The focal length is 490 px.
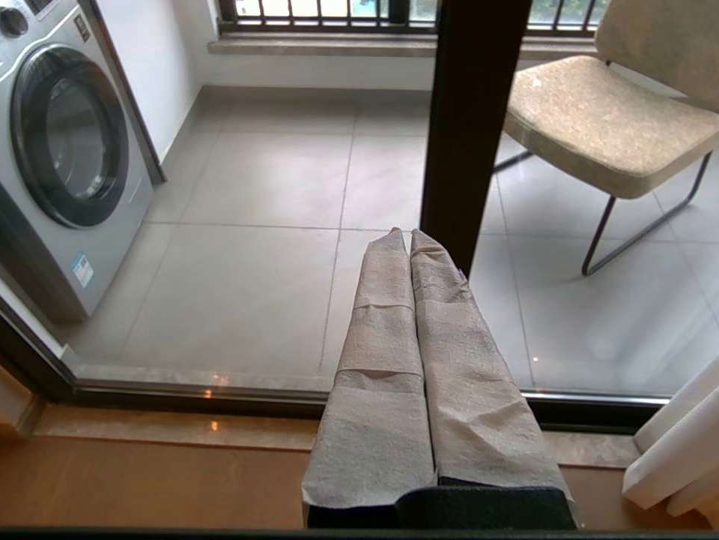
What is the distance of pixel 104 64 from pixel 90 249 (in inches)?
20.34

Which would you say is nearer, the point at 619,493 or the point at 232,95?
the point at 619,493

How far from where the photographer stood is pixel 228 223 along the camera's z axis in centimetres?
165.9

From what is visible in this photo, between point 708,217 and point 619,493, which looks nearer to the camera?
point 619,493

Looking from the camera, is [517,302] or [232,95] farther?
[232,95]

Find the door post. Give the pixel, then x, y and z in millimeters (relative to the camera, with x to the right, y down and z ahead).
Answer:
(469,113), at (136, -189, 602)

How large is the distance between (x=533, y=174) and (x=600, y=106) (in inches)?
14.41

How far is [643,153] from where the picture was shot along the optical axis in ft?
4.175

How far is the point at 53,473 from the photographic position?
3.797ft

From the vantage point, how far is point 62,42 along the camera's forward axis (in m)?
1.213

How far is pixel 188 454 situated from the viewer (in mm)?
1172

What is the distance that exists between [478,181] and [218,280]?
103.4 cm

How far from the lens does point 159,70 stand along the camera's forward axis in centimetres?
171.6

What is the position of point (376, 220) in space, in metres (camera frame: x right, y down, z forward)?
(0.061, -0.159, 1.645)

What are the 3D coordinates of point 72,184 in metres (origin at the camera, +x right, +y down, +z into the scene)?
(-0.732, -0.216, 1.271)

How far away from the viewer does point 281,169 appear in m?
1.829

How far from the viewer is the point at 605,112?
1.401 metres

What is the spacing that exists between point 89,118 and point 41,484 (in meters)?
0.926
